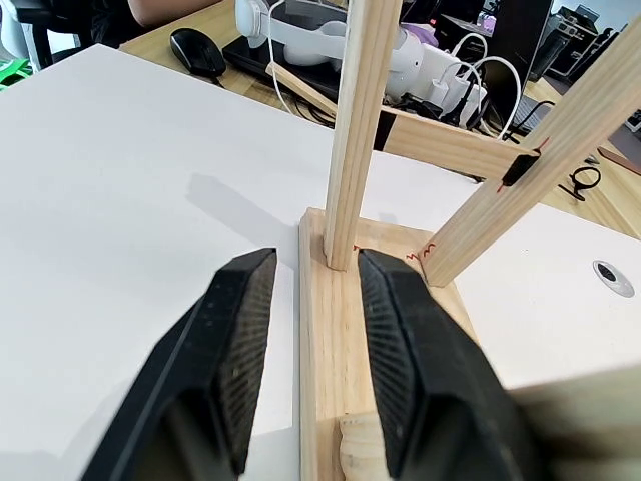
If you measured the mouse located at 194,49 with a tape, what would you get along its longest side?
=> 9.1 cm
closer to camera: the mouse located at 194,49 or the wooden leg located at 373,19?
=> The wooden leg
